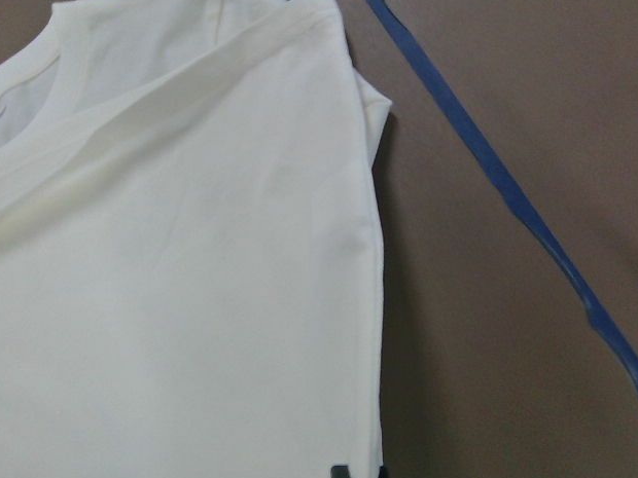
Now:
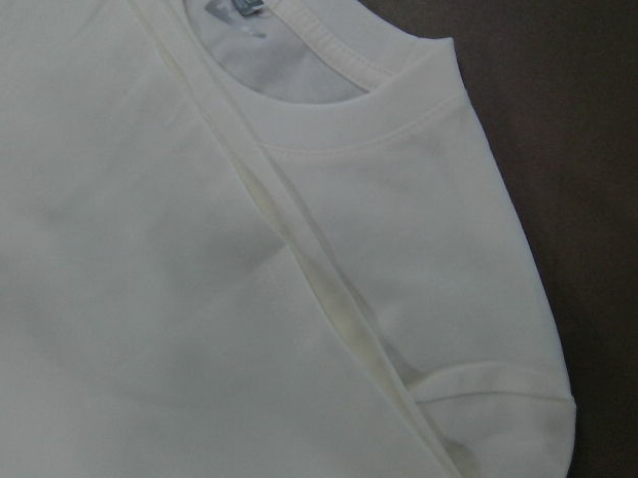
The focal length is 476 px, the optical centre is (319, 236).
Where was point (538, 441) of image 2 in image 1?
out of view
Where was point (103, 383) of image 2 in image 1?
out of view
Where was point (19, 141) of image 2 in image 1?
out of view
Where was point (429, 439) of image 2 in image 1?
out of view
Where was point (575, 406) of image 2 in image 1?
out of view
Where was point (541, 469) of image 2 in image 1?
out of view
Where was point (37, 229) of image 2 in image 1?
out of view
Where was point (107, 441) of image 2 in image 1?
out of view
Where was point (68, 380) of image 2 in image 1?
out of view
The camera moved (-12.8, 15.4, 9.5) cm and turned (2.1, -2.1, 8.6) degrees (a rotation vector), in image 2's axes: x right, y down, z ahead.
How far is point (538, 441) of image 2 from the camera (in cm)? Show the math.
Same point in image 1: out of view, so can't triangulate
Depth by eye ≈ 16.2 cm
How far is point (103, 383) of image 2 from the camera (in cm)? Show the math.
Same point in image 1: out of view, so can't triangulate
Depth by eye ≈ 22.3 cm
